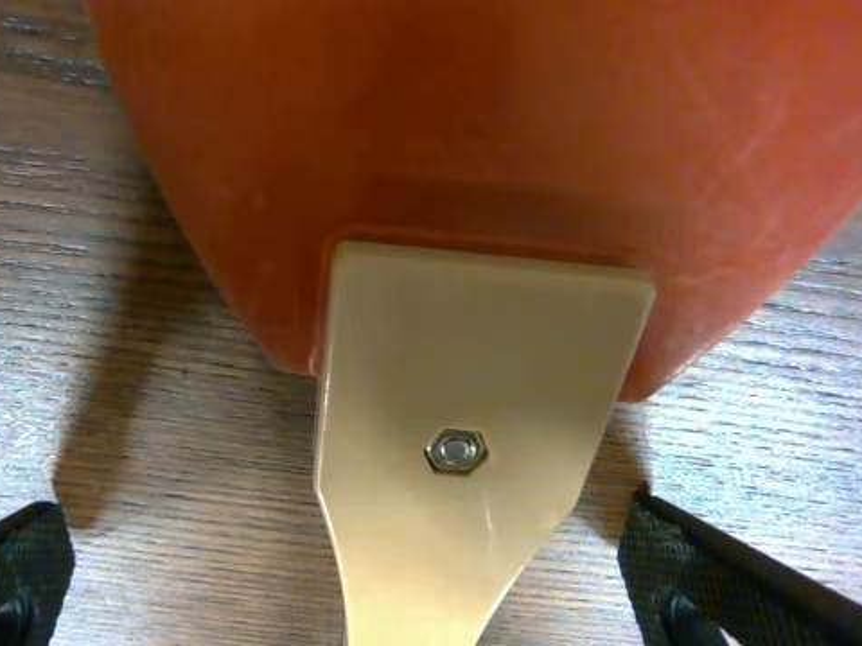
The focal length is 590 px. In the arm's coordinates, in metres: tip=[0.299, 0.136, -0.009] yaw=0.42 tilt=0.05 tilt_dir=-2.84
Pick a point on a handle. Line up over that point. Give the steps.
Handle: at (466, 469)
Where the gripper would land: (344, 530)
Offset right in the picture: about 0.015 m
Offset up in the picture: about 0.025 m
Picture right, in the arm's axes = (cos(yaw), sin(yaw)) = (cos(0.42), sin(0.42)) = (0.913, 0.408)
Picture up, in the arm's axes = (-sin(yaw), cos(yaw)) = (-0.408, 0.913)
Move = offset right * picture right + offset up * picture up = 0.015 * (0.913, 0.408) + 0.025 * (-0.408, 0.913) = (0.003, 0.029) m
New position = tip + move = (0.299, 0.136) + (0.003, 0.029) = (0.302, 0.165) m
Length of the move = sqrt(0.003^2 + 0.029^2) = 0.029 m
Already lined up (within 0.02 m)? 0.029 >= 0.02, so no
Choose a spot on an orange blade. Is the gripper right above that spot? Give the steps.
Orange blade: at (492, 126)
Where the gripper would land: (344, 530)
Offset right in the picture: about 0.015 m
Offset up in the picture: about 0.065 m
Picture right, in the arm's axes = (cos(yaw), sin(yaw)) = (cos(0.42), sin(0.42)) = (0.913, 0.408)
Picture up, in the arm's axes = (-sin(yaw), cos(yaw)) = (-0.408, 0.913)
Move = offset right * picture right + offset up * picture up = 0.015 * (0.913, 0.408) + 0.065 * (-0.408, 0.913) = (-0.013, 0.065) m
New position = tip + move = (0.299, 0.136) + (-0.013, 0.065) = (0.286, 0.201) m
Length of the move = sqrt((-0.013)^2 + 0.065^2) = 0.066 m
Lined up (within 0.02 m)? 0.066 >= 0.02, so no
